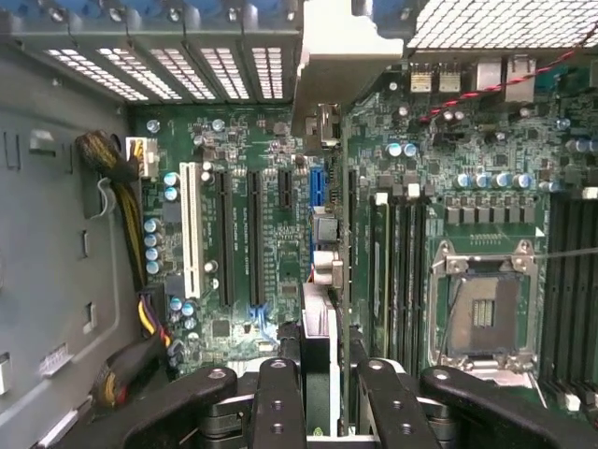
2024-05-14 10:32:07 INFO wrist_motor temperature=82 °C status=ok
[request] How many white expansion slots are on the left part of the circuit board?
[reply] Just one.
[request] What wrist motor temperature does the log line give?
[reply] The log line gives a wrist motor temperature of 82 °C.
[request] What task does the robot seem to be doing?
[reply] It seems to be working on the parts inside an open desktop computer.
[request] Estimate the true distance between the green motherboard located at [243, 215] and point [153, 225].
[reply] ~58 mm.
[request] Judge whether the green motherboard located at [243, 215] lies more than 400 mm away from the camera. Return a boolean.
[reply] False
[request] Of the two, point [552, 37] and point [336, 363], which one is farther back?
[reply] Point [552, 37].
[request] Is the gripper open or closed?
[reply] Nearly closed.
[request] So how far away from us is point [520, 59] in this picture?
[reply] ~209 mm.
